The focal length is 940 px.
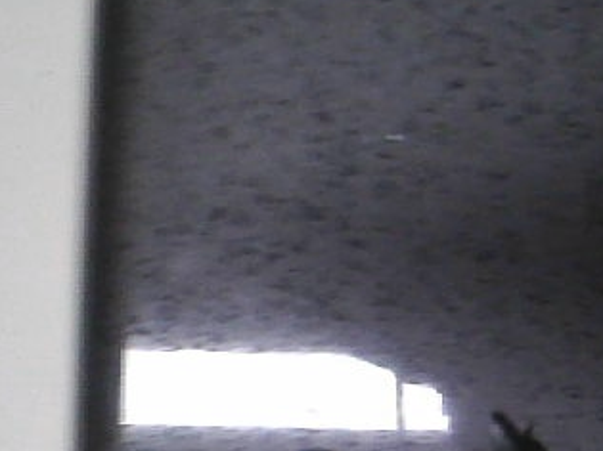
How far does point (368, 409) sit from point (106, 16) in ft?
0.368

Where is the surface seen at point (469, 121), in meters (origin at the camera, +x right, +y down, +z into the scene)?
(0.039, -0.024, 0.217)

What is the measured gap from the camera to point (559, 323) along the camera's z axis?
8.47 inches

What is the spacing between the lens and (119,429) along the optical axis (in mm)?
236

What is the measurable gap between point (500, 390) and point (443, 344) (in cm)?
1.7

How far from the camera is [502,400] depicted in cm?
21.8

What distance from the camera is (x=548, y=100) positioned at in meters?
0.214

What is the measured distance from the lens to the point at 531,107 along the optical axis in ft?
0.704

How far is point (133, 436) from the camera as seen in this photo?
0.235 metres

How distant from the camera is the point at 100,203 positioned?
23.4 centimetres

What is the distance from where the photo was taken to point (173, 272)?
0.761 ft

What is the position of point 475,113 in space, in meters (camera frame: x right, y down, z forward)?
(0.040, -0.026, 0.217)

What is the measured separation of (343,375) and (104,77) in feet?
0.299

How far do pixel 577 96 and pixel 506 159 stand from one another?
0.85 inches

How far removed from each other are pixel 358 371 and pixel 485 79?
7.5 centimetres

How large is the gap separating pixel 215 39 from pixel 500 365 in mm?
102

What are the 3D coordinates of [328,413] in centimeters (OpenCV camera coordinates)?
(0.6, 4.5, 22.6)

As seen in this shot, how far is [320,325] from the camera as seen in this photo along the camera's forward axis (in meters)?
0.226
